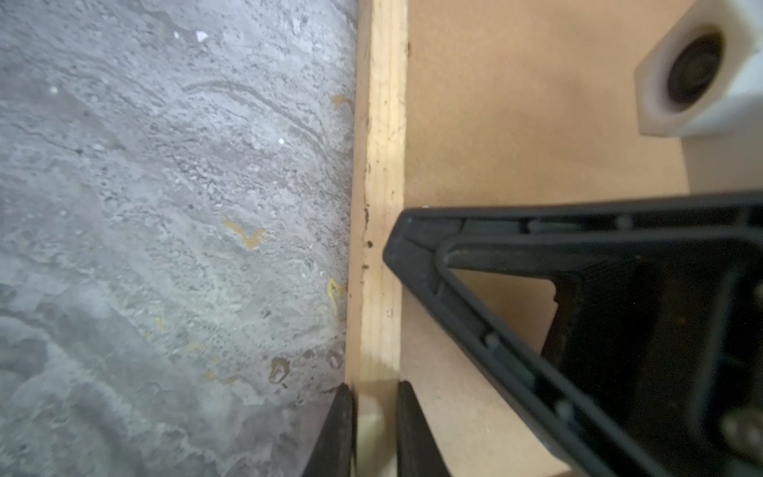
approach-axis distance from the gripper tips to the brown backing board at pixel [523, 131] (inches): 3
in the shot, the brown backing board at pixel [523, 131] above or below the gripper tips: above
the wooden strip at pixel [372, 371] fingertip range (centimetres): 2
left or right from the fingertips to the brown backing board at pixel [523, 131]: right
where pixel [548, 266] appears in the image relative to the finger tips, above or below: above
